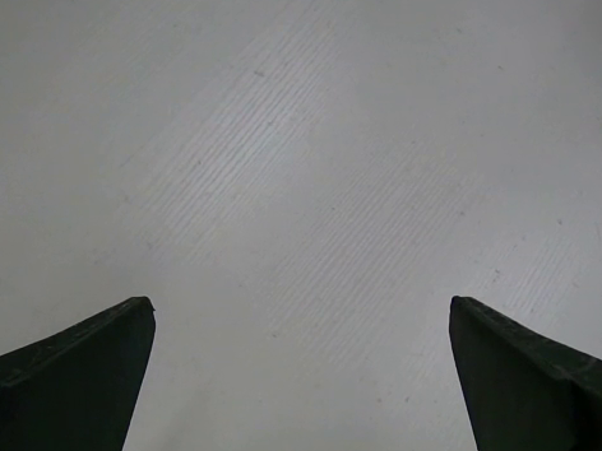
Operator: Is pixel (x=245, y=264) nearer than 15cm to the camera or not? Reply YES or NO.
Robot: NO
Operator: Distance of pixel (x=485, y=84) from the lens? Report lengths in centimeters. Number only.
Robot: 39.4
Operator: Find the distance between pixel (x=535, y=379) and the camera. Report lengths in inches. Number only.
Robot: 3.5
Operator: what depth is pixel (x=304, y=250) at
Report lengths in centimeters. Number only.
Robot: 34.8
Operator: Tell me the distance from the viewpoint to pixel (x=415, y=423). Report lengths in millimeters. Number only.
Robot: 339
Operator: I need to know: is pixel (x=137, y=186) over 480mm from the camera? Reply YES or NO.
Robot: NO
